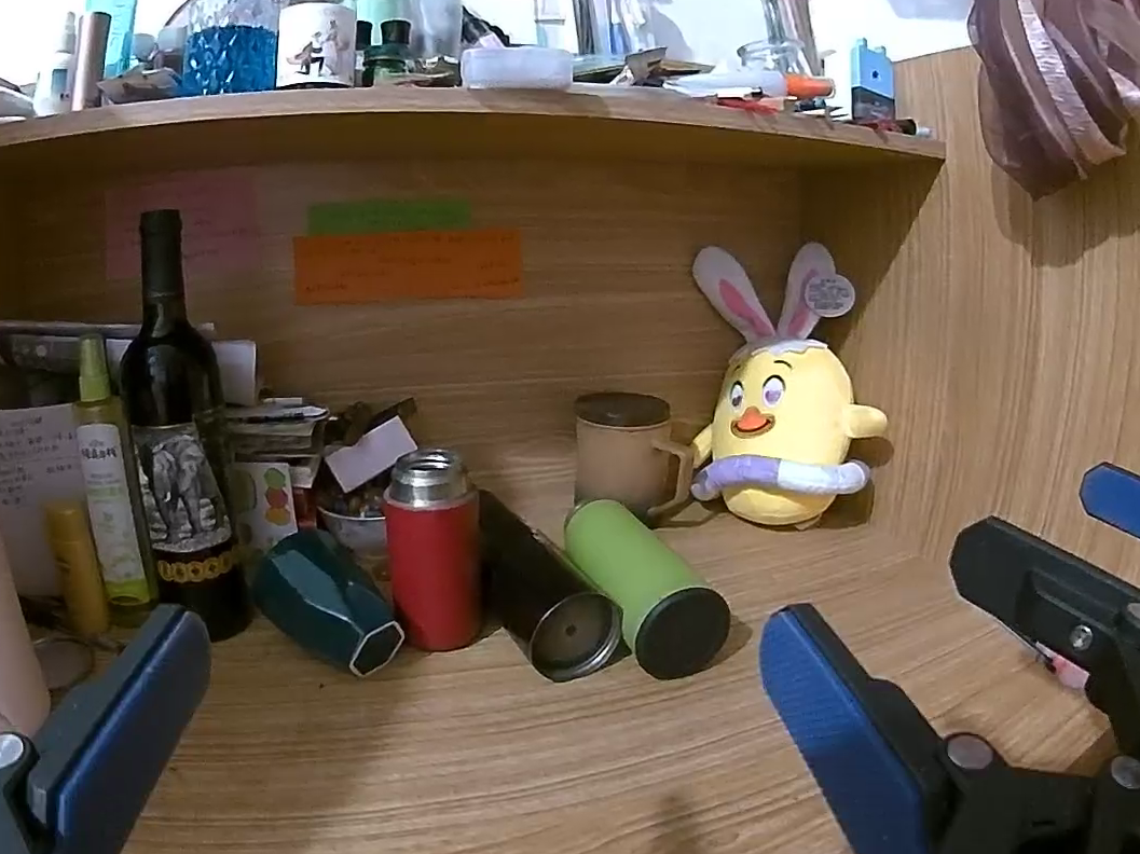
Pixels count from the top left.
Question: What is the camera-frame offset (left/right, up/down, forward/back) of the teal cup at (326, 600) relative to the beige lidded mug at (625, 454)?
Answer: 22.2cm left / 8.3cm down / 18.1cm back

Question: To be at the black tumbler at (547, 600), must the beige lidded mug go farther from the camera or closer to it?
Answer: closer

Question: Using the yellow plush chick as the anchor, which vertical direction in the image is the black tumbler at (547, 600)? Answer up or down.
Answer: down

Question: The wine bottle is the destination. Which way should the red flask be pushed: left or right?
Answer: left

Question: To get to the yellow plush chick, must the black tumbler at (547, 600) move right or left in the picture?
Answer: right

